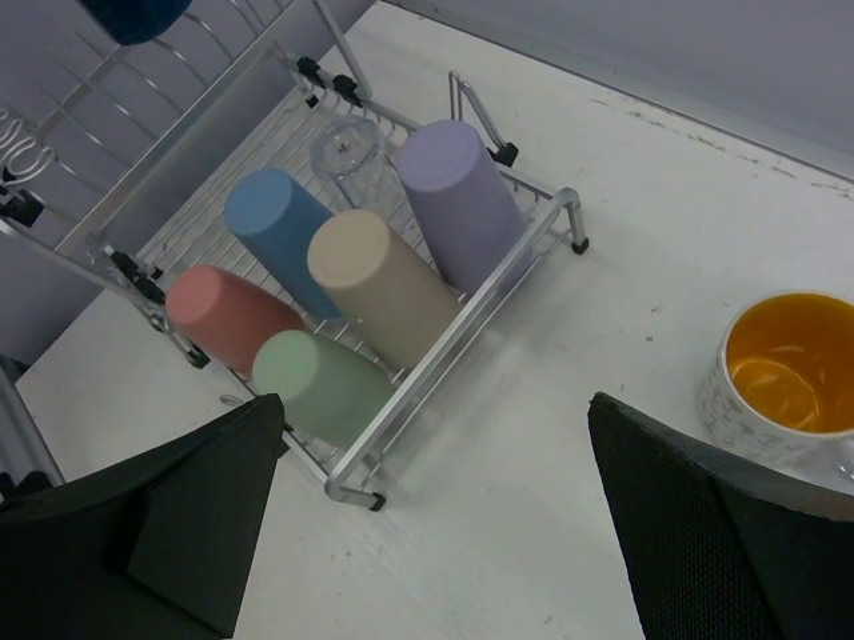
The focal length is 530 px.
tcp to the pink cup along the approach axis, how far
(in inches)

The pink cup: 7.3 inches.

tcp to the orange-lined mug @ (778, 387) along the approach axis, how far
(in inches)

The orange-lined mug @ (778, 387): 5.2 inches.

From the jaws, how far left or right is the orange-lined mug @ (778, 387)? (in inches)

Approximately 10.0 inches right.

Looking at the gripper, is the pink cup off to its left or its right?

The pink cup? left.

